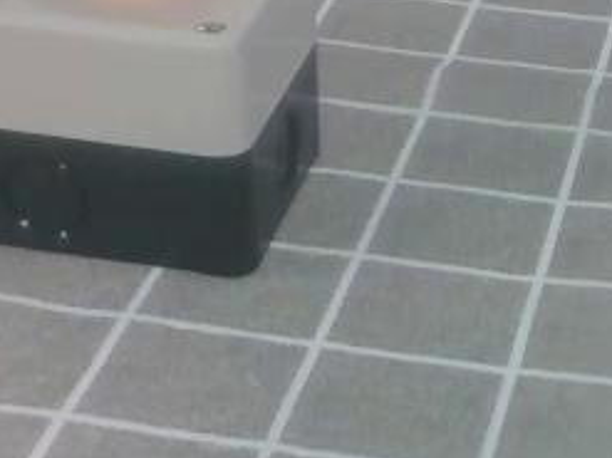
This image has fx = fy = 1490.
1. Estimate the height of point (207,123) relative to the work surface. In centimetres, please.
4.4 centimetres
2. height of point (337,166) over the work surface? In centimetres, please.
0.0 centimetres
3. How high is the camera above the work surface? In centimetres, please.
22.1 centimetres
